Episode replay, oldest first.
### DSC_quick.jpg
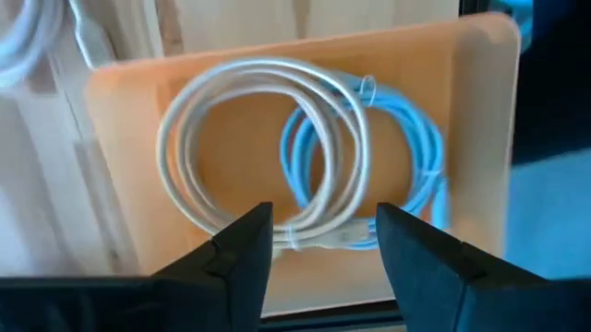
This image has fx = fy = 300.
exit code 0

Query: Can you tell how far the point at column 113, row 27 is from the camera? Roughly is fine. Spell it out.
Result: Twenty-two centimetres.
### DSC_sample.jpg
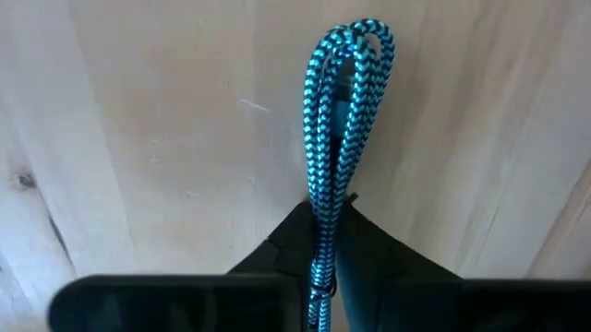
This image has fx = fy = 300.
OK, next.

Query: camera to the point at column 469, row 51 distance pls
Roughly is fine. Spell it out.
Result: Seven centimetres.
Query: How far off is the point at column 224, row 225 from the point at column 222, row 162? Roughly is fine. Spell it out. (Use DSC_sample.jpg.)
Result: Two centimetres.
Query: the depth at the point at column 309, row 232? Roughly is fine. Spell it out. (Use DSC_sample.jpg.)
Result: Eight centimetres.
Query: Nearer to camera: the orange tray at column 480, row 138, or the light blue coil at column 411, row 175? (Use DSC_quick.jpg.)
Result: The orange tray.
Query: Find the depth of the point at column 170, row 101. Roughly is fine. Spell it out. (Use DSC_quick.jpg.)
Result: Twenty-three centimetres.
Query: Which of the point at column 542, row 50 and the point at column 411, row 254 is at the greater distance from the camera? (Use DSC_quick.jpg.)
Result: The point at column 542, row 50.
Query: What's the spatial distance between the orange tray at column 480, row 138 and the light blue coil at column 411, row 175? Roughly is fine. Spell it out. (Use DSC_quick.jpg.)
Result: Six centimetres.
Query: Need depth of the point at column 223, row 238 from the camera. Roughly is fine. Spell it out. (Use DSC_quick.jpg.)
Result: Eight centimetres.
